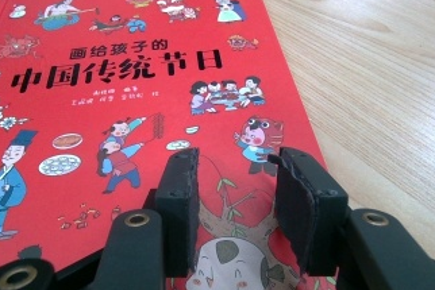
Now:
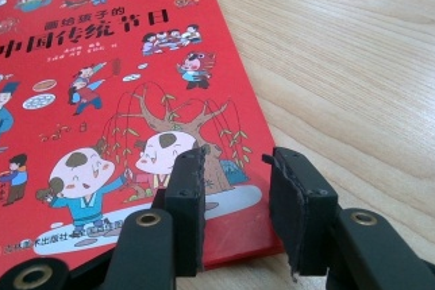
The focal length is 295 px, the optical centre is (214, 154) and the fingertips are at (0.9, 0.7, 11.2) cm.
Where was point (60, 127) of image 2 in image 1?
[86, 209]
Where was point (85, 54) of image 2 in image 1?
[119, 102]
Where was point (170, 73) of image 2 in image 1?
[227, 146]
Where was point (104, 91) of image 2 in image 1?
[143, 160]
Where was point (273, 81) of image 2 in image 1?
[349, 165]
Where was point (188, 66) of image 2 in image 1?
[249, 138]
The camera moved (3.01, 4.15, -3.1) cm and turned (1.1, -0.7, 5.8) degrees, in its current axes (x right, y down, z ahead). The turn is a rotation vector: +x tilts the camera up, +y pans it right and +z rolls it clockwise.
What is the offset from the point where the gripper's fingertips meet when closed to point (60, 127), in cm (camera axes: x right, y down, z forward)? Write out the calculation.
Same point in image 1: (86, 209)
Lens distortion: small
With the camera's turn undone = (86, 209) rotated by (-1.1, 0.7, -5.8) degrees = (96, 227)
Shift in y = 227 - 127 = 100 px
Pixels from centre = 227 - 154 = 73 px
Depth = (focal length · move down - pixels from centre · move ahead) / shift = (295 · 4.15 - 73 · (-3.1)) / 100 = (1224.25 - (-226.3)) / 100 = 1450.55 / 100 = 14.5 cm
Right of the camera = (x - centre x) · depth / focal length = (60 - 214) · 14.5 / 295 = -7.6 cm
Down from the camera = (y - centre y) · depth / focal length = (127 - 154) · 14.5 / 295 = -1.3 cm
Offset = (right, down, depth) - fingertips = (-7.6, -1.3, 14.5) - (0.9, 0.7, 11.2) = (-8.5, -2.0, 3.3) cm
If I closed now, would that point be between the fingertips? no
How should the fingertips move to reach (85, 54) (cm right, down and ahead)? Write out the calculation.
Same point in image 1: (119, 102)
Lens distortion: small
With the camera's turn undone = (119, 102) rotated by (-1.1, 0.7, -5.8) degrees = (119, 118)
Shift in y = 118 - 54 = 64 px
Pixels from centre = 118 - 154 = -36 px
Depth = (focal length · move down - pixels from centre · move ahead) / shift = (295 · 4.15 - (-36) · (-3.1)) / 64 = (1224.25 - 111.6) / 64 = 1112.65 / 64 = 17.4 cm
Right of the camera = (x - centre x) · depth / focal length = (85 - 214) · 17.4 / 295 = -7.6 cm
Down from the camera = (y - centre y) · depth / focal length = (54 - 154) · 17.4 / 295 = -5.9 cm
Offset = (right, down, depth) - fingertips = (-7.6, -5.9, 17.4) - (0.9, 0.7, 11.2) = (-8.5, -6.6, 6.2) cm
If I closed now, would that point be between the fingertips? no
